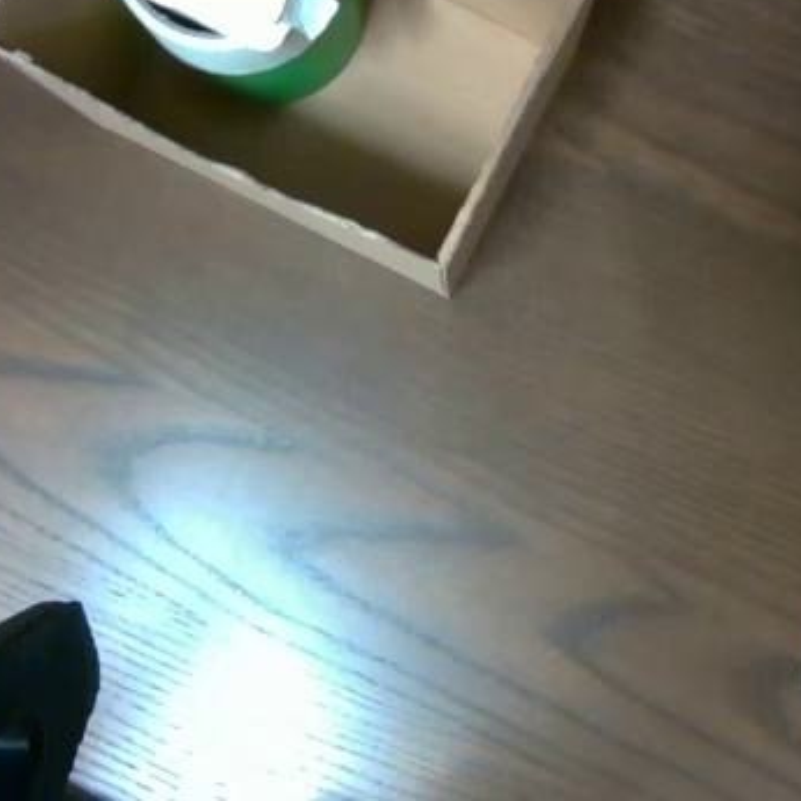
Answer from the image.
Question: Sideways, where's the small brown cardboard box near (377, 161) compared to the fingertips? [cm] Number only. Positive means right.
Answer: -3.5

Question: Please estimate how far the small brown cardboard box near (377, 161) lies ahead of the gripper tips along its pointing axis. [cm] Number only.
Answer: 30.3

